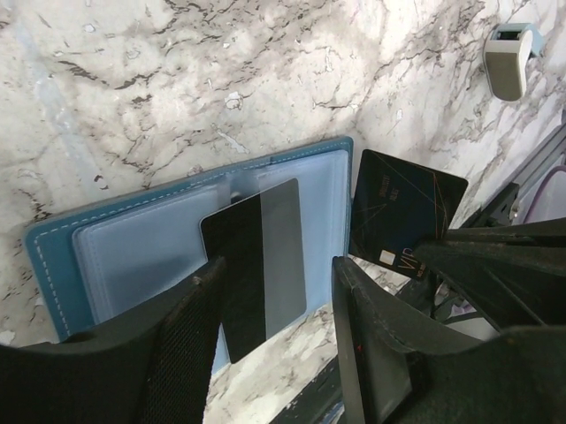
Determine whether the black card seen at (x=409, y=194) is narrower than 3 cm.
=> nope
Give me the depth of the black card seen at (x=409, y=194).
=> 20.4 cm
